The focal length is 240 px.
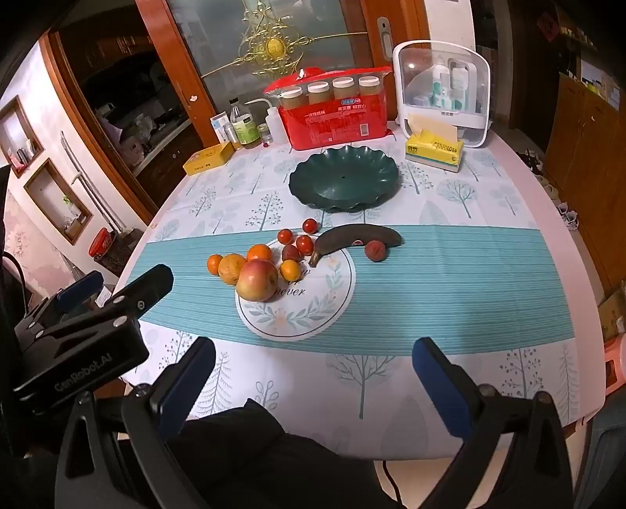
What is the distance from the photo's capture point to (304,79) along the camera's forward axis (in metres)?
0.47

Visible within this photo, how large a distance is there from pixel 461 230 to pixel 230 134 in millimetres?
790

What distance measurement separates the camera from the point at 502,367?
22.9cm

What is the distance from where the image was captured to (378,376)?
27.6 cm

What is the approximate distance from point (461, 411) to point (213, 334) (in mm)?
378

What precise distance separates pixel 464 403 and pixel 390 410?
22.6 centimetres

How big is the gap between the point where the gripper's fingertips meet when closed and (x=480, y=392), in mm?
90

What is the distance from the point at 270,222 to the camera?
1.596 ft

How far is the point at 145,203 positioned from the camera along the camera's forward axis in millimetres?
1197

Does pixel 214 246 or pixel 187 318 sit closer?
pixel 187 318

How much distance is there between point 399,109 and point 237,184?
1.624 ft

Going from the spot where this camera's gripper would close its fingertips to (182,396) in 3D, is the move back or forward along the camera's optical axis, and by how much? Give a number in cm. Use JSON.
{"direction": "back", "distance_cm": 5.3}

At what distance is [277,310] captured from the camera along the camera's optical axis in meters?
0.36

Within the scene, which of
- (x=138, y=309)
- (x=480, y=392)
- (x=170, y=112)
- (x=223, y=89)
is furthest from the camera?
(x=170, y=112)

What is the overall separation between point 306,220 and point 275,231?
0.07 m

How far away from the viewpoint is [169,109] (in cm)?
169.6

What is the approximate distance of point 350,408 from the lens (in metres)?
0.26

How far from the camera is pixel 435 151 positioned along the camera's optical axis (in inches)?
17.59

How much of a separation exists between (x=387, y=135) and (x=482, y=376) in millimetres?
656

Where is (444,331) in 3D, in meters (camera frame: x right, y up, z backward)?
(0.178, -0.085, -0.284)

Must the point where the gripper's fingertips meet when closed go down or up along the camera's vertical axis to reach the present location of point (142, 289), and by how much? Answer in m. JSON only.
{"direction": "up", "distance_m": 0.025}

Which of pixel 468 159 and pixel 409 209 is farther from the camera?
pixel 468 159

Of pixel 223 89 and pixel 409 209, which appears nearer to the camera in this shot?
pixel 409 209

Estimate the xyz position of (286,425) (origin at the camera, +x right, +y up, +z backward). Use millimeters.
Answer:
(-36, -202, -263)

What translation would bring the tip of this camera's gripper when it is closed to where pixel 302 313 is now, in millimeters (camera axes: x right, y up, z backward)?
(-19, -28, -224)

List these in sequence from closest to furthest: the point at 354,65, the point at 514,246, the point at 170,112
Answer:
the point at 514,246 → the point at 354,65 → the point at 170,112

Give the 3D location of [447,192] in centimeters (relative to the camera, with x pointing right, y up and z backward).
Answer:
(27.8, 16.0, -42.4)
